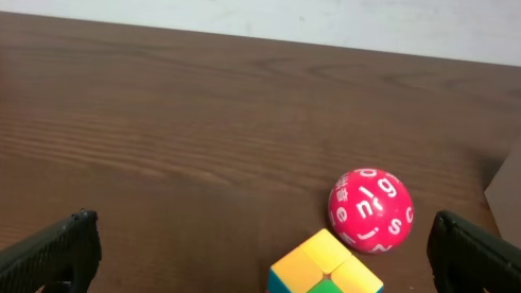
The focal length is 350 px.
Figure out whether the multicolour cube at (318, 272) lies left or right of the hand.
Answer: right
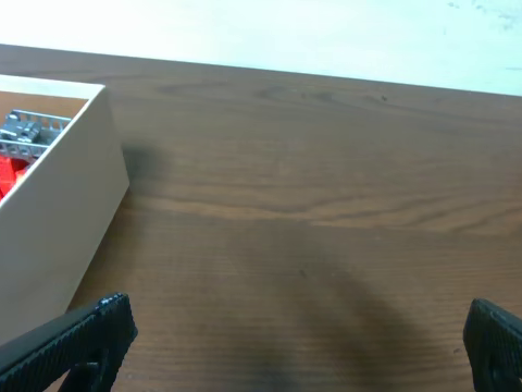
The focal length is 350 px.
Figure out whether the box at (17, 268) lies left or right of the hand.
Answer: left
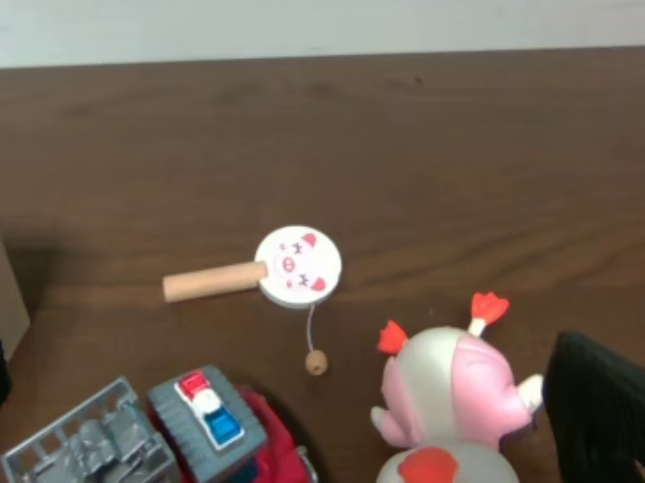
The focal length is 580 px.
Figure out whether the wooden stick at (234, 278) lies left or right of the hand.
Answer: left
